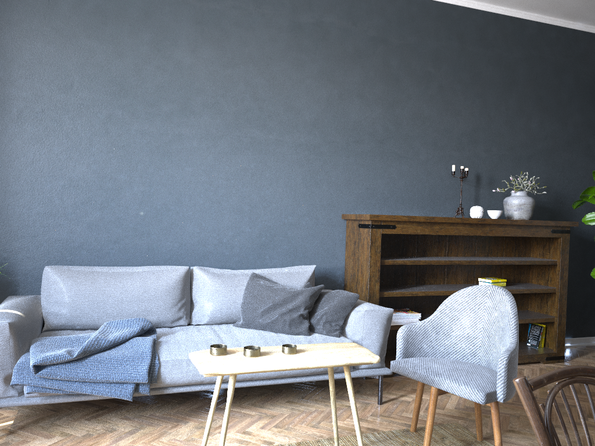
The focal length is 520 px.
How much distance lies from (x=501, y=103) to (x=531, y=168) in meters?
0.65

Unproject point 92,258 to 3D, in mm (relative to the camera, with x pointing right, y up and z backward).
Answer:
(-1356, -182, -3401)

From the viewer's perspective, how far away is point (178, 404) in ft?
10.0

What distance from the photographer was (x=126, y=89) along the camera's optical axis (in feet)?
11.3

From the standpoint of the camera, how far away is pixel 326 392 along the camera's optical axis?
11.0 feet

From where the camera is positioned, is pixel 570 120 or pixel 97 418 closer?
pixel 97 418

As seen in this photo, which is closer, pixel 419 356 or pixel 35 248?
pixel 419 356

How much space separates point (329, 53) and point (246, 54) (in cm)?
65

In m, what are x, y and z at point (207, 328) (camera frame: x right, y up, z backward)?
(-0.56, -0.61, -3.21)

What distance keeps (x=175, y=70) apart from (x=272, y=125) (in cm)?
78

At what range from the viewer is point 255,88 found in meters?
3.74

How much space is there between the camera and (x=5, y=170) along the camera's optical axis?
10.5 ft

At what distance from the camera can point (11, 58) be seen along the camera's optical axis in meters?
3.20

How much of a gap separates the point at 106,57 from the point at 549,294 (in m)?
3.93

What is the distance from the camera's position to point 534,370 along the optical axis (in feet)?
13.1

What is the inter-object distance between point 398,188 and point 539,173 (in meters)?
1.46

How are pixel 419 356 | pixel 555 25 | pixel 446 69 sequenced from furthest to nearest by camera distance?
1. pixel 555 25
2. pixel 446 69
3. pixel 419 356

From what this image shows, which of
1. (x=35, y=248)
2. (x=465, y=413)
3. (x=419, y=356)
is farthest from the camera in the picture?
(x=35, y=248)

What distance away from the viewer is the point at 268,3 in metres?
3.75

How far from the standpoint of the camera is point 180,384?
105 inches

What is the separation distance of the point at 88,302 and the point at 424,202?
267cm

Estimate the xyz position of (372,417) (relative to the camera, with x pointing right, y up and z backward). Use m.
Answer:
(0.43, -1.07, -2.95)
